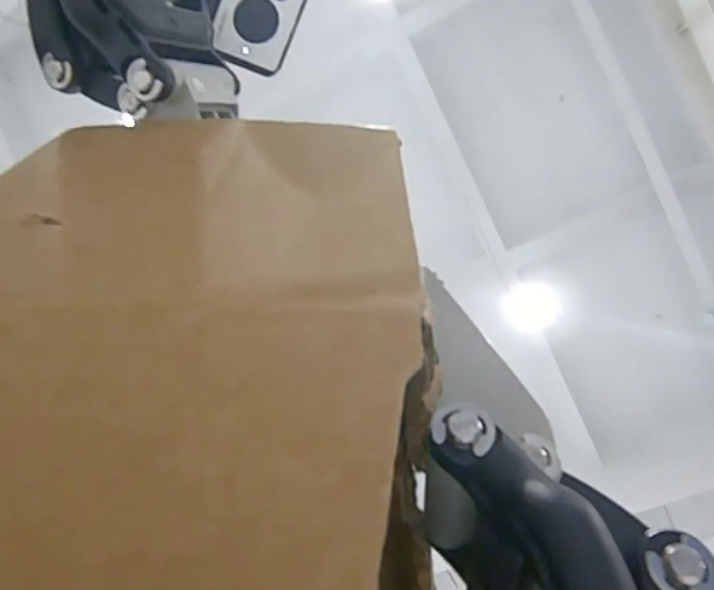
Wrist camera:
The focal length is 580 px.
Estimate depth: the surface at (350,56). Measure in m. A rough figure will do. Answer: About 5.23 m.
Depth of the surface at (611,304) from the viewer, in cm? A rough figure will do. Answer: About 465 cm.
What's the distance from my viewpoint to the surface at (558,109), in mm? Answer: About 4633 mm.
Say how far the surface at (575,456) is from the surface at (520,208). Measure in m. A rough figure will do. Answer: About 2.16 m.
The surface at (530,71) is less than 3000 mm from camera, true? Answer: No.
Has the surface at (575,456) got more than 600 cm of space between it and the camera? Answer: No.
